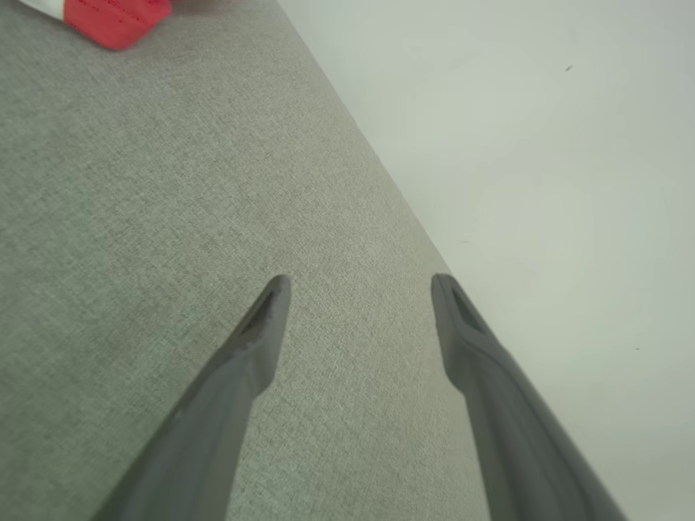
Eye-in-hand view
**is the spot at pixel (132, 371) more distant from the lens than the spot at pixel (337, 371)**
No.

**is the spot at pixel (350, 388) more distant from the lens than the spot at pixel (565, 84)**
No.

**is the spot at pixel (111, 49) more distant from the lens than the spot at pixel (567, 202)**
No.

**what depth is the spot at pixel (545, 164) at
I need it in cm. Digits only.**
54.5

